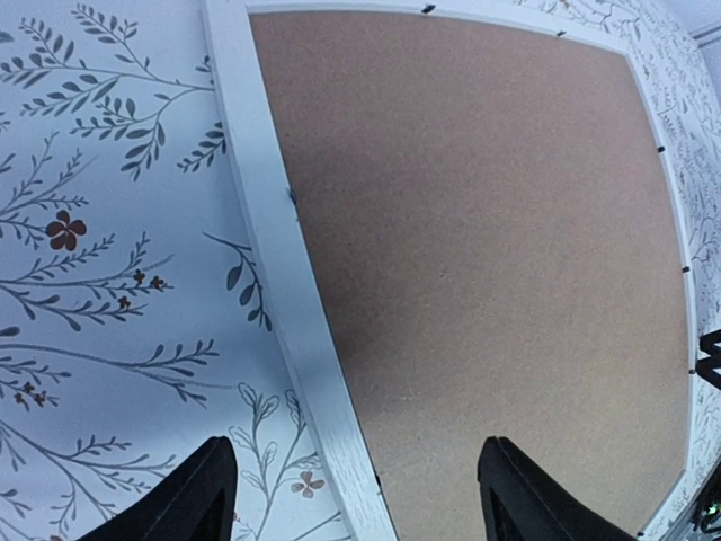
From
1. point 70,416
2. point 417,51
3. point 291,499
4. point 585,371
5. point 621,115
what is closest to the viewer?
point 70,416

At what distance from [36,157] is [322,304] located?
11.8 centimetres

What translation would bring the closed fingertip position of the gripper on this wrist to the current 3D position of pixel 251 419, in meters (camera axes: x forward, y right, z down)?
(0.031, -0.038, 0.003)

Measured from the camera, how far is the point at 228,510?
3.32 inches

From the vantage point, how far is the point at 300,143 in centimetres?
13.1

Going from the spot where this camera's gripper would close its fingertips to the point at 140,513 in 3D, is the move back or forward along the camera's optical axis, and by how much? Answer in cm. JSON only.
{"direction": "back", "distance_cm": 3.9}

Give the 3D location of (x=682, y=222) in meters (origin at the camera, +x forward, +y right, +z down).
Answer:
(0.248, 0.280, -0.037)

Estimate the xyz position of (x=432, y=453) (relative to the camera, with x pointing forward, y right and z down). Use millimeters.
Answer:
(141, 30, 76)

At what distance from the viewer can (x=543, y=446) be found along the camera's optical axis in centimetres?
16.6

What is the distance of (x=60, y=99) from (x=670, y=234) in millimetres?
391

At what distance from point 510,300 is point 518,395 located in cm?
4.5

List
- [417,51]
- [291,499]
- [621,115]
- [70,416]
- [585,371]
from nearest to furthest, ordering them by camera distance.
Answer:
1. [70,416]
2. [291,499]
3. [417,51]
4. [585,371]
5. [621,115]

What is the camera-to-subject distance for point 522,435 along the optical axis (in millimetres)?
160

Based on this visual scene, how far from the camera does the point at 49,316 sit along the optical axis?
0.100 meters

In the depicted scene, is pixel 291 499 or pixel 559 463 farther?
pixel 559 463

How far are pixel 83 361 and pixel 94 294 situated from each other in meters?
0.023

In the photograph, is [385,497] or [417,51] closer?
[385,497]

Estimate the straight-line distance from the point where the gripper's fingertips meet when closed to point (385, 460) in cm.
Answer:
4.8

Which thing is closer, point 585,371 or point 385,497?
point 385,497

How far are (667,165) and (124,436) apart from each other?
39.5 cm

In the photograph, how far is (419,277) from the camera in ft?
0.470

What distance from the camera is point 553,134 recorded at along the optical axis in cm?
18.1

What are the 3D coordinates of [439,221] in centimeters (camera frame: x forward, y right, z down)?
(14.8, 3.3, -1.7)

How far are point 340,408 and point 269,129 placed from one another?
4.02 inches

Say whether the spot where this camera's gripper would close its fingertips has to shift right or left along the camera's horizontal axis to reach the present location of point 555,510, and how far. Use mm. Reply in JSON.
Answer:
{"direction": "right", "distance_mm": 38}

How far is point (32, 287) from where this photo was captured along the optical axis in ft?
0.321

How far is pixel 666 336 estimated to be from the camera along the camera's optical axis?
0.229 meters
